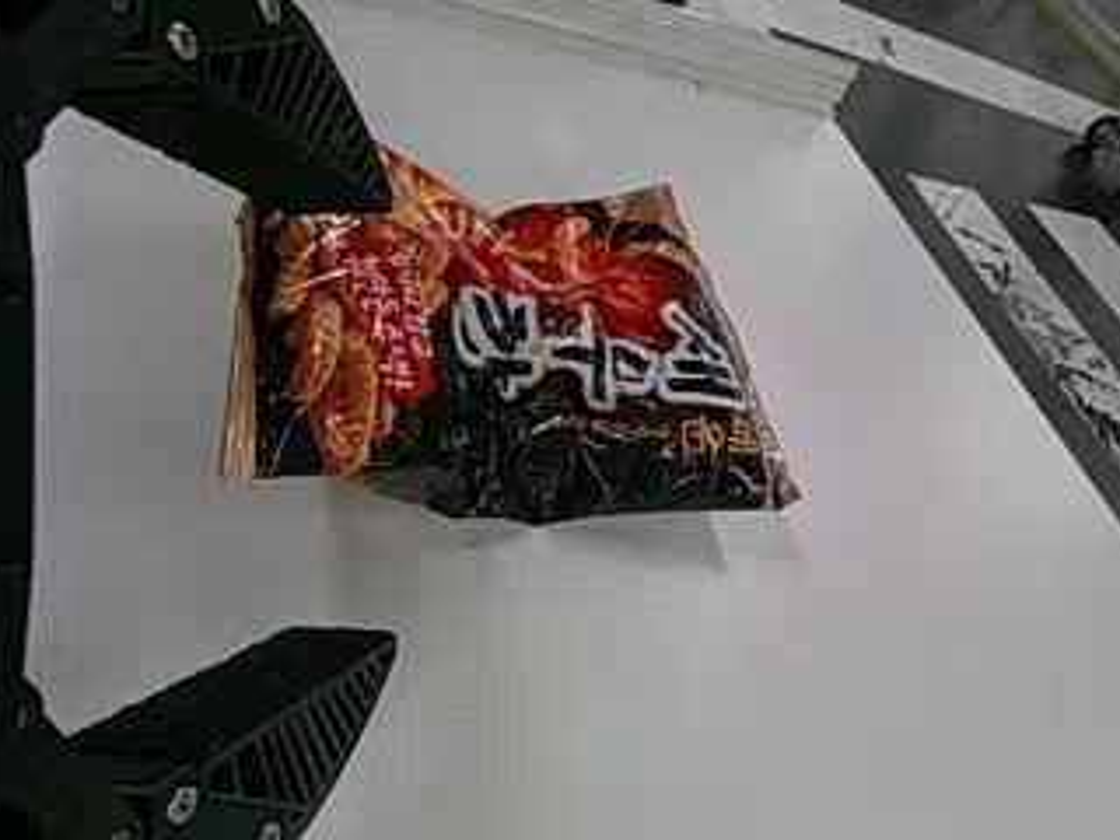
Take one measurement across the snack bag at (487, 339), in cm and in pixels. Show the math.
Physical size ≈ 17.0 cm
Endpoints: (241, 318), (743, 361)
Apparent size = √((743 - 241)² + (361 - 318)²) = 504 px
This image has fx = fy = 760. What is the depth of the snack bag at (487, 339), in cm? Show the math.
Distance = focal length · physical size / apparent size = 760 · 17.0 / 504 = 25.6 cm
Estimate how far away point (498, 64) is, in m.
0.449
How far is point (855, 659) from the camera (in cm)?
30.1
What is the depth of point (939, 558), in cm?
36.1
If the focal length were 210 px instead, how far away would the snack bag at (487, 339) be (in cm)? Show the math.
Distance = focal length · physical size / apparent size = 210 · 17.0 / 504 = 7.1 cm
